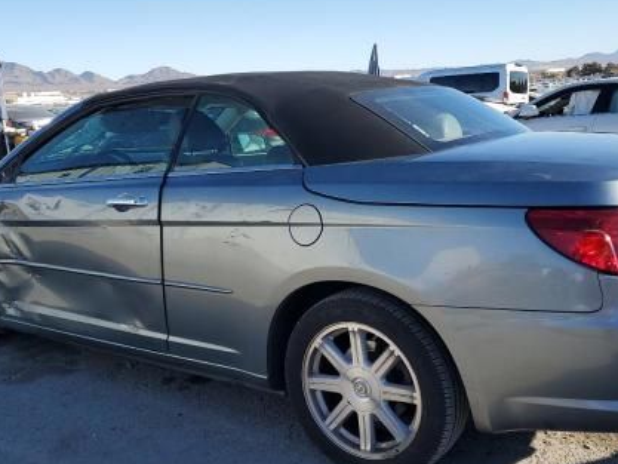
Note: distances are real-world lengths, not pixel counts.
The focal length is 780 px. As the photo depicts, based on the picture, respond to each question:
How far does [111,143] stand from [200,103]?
2.04ft

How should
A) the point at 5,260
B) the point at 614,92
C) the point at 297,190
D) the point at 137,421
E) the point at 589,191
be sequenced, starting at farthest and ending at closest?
the point at 614,92, the point at 5,260, the point at 137,421, the point at 297,190, the point at 589,191

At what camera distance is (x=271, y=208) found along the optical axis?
3.07 meters

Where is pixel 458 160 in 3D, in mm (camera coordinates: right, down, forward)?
(544, -258, 2845)

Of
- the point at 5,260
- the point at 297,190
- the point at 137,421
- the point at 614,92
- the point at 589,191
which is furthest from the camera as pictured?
the point at 614,92

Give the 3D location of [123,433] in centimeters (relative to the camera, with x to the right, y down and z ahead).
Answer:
(-83, 90, 350)

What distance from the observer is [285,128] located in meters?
3.22

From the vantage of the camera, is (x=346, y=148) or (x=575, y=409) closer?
(x=575, y=409)

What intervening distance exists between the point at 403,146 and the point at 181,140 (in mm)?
1080

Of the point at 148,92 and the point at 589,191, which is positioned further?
the point at 148,92

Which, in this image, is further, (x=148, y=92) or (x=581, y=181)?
(x=148, y=92)

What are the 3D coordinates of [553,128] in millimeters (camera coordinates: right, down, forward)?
(3041, -1289, 9720)

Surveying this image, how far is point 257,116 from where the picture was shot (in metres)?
3.38

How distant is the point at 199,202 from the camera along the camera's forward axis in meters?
3.32

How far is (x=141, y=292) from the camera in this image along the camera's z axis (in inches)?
142

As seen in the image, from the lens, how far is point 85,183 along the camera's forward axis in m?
3.86

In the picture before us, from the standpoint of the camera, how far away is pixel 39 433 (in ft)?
11.6

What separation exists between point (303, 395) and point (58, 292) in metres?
1.59

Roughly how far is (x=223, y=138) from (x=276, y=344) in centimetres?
95

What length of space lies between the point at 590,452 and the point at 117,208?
230 cm

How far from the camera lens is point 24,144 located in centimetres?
432

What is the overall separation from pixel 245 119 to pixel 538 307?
156 cm

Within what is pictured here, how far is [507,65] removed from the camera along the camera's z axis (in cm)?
1959
